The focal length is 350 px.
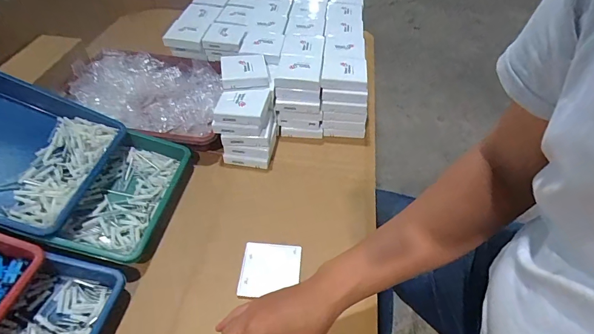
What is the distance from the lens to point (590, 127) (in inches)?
8.38

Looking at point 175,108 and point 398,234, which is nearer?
point 398,234

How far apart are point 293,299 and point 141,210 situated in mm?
312

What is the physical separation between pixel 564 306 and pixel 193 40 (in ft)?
2.494

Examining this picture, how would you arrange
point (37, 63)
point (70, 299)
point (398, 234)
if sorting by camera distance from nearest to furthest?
point (398, 234), point (70, 299), point (37, 63)

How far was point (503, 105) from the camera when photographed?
2.041m

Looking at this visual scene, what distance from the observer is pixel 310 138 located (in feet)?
2.393

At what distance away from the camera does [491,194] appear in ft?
1.291

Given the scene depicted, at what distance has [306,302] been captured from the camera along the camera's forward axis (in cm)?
38.9

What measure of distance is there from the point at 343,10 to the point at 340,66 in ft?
0.866

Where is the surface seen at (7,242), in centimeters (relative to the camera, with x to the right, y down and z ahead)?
(-36.5, 9.5, 44.5)

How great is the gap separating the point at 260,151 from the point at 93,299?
34.3 cm

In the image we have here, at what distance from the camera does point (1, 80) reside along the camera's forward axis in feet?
1.873

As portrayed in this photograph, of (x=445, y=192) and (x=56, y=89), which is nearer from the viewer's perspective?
(x=445, y=192)

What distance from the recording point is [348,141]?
724 mm

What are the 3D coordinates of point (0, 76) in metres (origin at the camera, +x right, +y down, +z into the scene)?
(-0.479, -0.147, 0.571)

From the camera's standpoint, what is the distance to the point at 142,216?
1.851ft

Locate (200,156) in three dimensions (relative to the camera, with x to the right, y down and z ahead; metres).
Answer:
(-0.187, -0.021, 0.683)

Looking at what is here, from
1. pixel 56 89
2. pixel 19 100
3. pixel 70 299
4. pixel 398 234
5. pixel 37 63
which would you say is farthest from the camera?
pixel 37 63

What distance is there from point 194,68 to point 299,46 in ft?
0.798

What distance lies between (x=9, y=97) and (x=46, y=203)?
0.214 metres

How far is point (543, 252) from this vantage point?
0.295m
